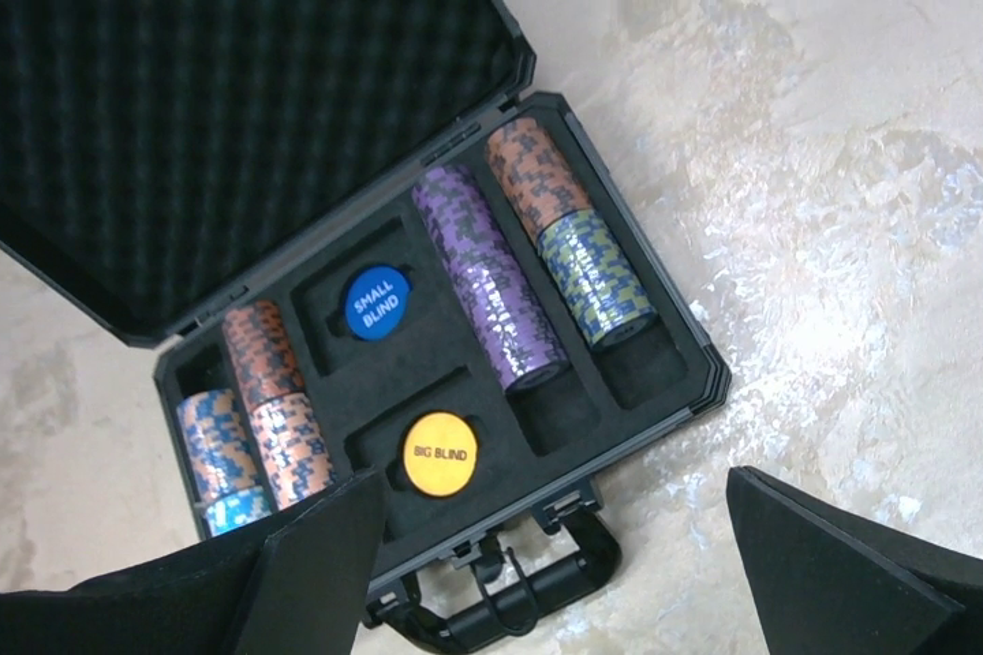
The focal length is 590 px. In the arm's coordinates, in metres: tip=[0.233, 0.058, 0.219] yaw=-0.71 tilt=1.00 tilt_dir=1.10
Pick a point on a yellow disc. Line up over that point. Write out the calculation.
Yellow disc: pixel (441, 450)
Where the gripper would land: (684, 475)
Offset right in the image: about -0.135 m
Offset up in the image: about 0.014 m
Image right, in the arm's axes = (cos(yaw), sin(yaw)) = (cos(-0.71), sin(-0.71)) = (0.758, -0.652)
Image up, in the arm's axes = (-sin(yaw), cos(yaw)) = (0.652, 0.758)
Move = offset right * image right + offset up * image up = -0.135 * (0.758, -0.652) + 0.014 * (0.652, 0.758) = (-0.093, 0.099) m
Goal = tip + move = (0.233, 0.058) + (-0.093, 0.099) = (0.140, 0.157) m
Length of the move = sqrt((-0.093)^2 + 0.099^2) = 0.136 m
Lined up to begin with (within 0.02 m)? 0.136 >= 0.02, so no
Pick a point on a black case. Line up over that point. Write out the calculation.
Black case: pixel (200, 173)
Where the gripper would land: (684, 475)
Offset right in the image: about -0.277 m
Offset up in the image: about 0.185 m
Image right, in the arm's axes = (cos(yaw), sin(yaw)) = (cos(-0.71), sin(-0.71)) = (0.758, -0.652)
Image up, in the arm's axes = (-sin(yaw), cos(yaw)) = (0.652, 0.758)
Move = offset right * image right + offset up * image up = -0.277 * (0.758, -0.652) + 0.185 * (0.652, 0.758) = (-0.089, 0.321) m
Goal = tip + move = (0.233, 0.058) + (-0.089, 0.321) = (0.144, 0.379) m
Length of the move = sqrt((-0.089)^2 + 0.321^2) = 0.333 m
Lined up to begin with (within 0.02 m)? 0.333 >= 0.02, so no
